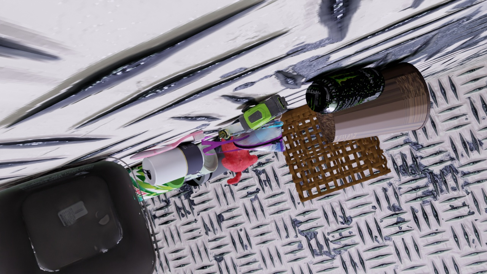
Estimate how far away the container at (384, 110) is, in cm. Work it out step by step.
Edge pixels: (319, 127), (428, 90)
Real size parallel to the image plane ≈ 21.8 cm
Size in pixels = sqrt((428 - 319)^2 + (127 - 90)^2) = 115 px
Focal length ≈ 350 px
Distance from the camera = focal length * real size / size in pixels = 350 * 21.8 / 115 = 66.3 cm
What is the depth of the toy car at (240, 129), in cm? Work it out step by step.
Edge pixels: (218, 136), (273, 120)
Real size parallel to the image plane ≈ 10.1 cm
Size in pixels = sqrt((273 - 218)^2 + (136 - 120)^2) = 57 px
Distance from the camera = focal length * real size / size in pixels = 350 * 10.1 / 57 = 62.0 cm
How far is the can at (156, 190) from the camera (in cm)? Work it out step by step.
Edge pixels: (136, 193), (183, 176)
Real size parallel to the image plane ≈ 11.7 cm
Size in pixels = sqrt((183 - 136)^2 + (193 - 176)^2) = 50 px
Distance from the camera = focal length * real size / size in pixels = 350 * 11.7 / 50 = 81.9 cm
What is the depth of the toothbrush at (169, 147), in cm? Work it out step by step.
Edge pixels: (130, 159), (203, 134)
Real size parallel to the image plane ≈ 13.3 cm
Size in pixels = sqrt((203 - 130)^2 + (159 - 134)^2) = 77 px
Distance from the camera = focal length * real size / size in pixels = 350 * 13.3 / 77 = 60.5 cm
